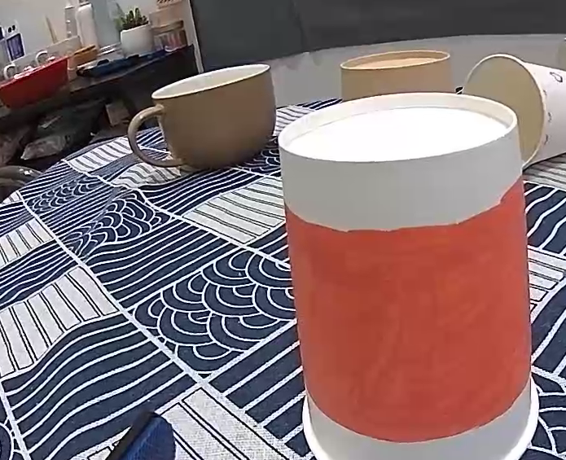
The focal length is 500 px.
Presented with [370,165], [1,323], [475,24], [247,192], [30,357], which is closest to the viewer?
[370,165]

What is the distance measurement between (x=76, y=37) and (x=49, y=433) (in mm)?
1114

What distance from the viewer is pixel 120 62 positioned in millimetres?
937

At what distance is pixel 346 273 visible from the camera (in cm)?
9.9

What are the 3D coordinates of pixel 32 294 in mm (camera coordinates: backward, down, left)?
(-277, 35, 154)

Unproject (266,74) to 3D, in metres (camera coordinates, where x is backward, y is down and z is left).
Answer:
(-0.385, -0.123, 0.016)

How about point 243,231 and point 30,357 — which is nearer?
point 30,357

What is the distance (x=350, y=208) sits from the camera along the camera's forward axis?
0.304 feet

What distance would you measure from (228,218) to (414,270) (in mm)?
225

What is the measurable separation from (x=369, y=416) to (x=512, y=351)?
37 millimetres

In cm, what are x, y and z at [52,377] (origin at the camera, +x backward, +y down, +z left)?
(-19.8, 6.1, 10.3)

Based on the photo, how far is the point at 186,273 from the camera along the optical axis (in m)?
0.26

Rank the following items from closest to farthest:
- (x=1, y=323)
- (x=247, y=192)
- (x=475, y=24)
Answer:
(x=1, y=323) < (x=247, y=192) < (x=475, y=24)

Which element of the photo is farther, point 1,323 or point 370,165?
point 1,323

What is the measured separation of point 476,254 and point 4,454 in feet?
0.59

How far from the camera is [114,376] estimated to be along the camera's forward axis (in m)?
0.19

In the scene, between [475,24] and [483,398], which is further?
[475,24]

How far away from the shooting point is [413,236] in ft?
0.30

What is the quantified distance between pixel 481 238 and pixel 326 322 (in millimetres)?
38

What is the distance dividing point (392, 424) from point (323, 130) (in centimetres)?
6.9

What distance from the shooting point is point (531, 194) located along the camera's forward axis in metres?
0.26

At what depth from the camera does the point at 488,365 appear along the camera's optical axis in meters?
0.10

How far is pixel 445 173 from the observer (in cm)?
8.6
